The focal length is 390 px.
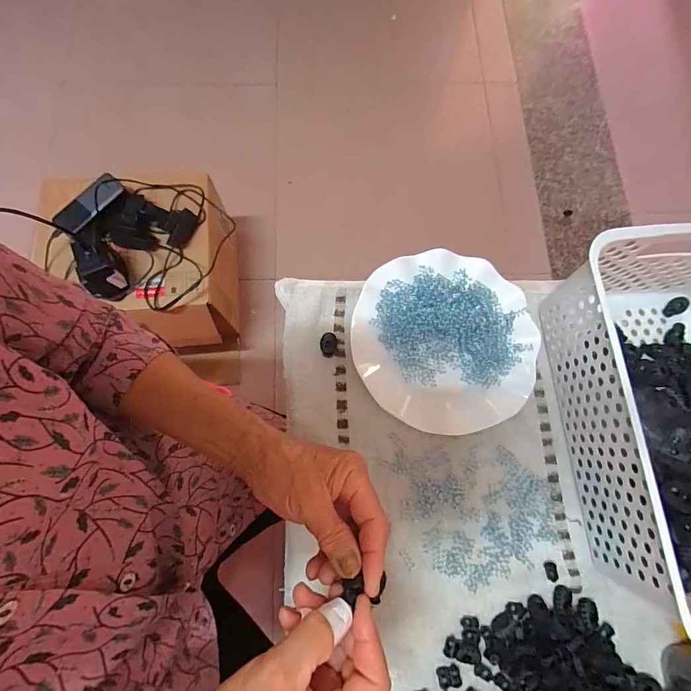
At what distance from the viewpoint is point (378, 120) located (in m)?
1.44

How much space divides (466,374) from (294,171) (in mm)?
1560

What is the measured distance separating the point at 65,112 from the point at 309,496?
184.7 centimetres

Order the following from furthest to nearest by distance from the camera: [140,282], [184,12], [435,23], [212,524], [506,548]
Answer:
[184,12] → [435,23] → [140,282] → [212,524] → [506,548]

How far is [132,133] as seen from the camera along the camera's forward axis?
5.000ft

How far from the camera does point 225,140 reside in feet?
5.03

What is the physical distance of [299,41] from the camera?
1337 millimetres

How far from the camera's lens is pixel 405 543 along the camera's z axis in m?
0.36

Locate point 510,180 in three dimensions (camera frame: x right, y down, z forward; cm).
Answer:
(61.8, -61.8, 145.1)

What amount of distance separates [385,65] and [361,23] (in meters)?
0.14

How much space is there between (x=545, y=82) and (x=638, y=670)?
4.596 ft

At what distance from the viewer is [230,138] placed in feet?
4.99

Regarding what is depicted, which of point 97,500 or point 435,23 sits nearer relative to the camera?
point 97,500

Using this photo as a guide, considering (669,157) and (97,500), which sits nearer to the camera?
(97,500)

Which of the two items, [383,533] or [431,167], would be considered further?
[431,167]

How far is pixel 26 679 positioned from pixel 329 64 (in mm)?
1631

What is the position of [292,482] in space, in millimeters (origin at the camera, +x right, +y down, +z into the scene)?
(-38, 98, 279)

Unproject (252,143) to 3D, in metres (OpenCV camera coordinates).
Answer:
(-0.367, -0.795, 1.529)

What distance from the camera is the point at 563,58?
1.18 m

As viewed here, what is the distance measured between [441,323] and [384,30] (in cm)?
128.0

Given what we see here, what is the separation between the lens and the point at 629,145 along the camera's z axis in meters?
1.74

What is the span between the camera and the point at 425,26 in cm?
119.1

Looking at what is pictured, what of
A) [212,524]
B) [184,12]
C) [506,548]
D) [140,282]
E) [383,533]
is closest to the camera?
[383,533]
